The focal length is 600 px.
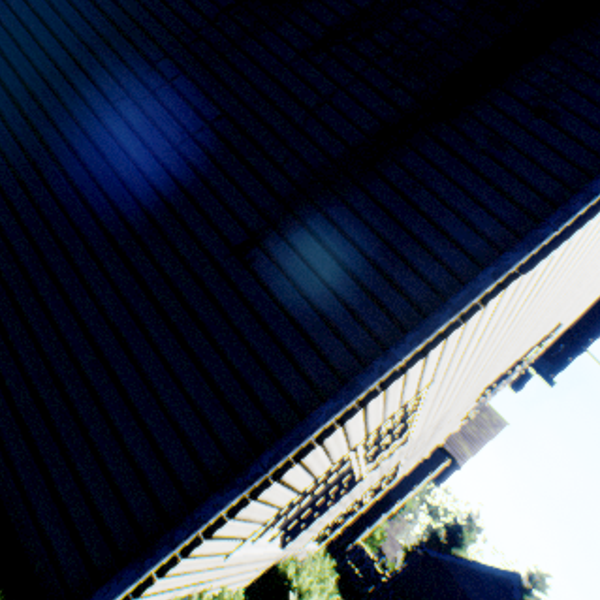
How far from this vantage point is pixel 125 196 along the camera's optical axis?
4525 millimetres

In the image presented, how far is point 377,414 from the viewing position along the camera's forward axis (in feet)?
14.5

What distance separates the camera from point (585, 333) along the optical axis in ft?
43.5

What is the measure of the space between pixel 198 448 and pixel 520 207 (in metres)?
2.62

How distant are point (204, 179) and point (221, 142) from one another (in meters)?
0.36

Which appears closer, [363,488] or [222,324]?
[222,324]

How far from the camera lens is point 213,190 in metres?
4.46

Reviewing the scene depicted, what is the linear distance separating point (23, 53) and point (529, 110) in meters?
4.45

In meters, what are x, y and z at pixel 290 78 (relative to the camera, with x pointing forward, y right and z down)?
(4.75, -0.08, -1.83)

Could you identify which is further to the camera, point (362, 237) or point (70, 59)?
point (70, 59)

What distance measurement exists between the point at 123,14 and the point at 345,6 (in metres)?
2.09

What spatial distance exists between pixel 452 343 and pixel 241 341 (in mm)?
1410

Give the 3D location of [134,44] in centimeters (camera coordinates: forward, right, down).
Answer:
(508, -151, -233)

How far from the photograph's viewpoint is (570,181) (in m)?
4.19

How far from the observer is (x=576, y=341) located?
1321cm

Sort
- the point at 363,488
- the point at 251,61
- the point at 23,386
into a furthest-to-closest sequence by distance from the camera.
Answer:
the point at 363,488, the point at 251,61, the point at 23,386

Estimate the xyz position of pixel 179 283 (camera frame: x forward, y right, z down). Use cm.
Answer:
(423, -86, -13)

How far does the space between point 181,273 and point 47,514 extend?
171 centimetres

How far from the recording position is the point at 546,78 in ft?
14.7

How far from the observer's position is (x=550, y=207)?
4.14 meters

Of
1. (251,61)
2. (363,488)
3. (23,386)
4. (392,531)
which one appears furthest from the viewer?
(392,531)

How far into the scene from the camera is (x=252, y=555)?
5811mm

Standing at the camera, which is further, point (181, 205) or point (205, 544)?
point (181, 205)
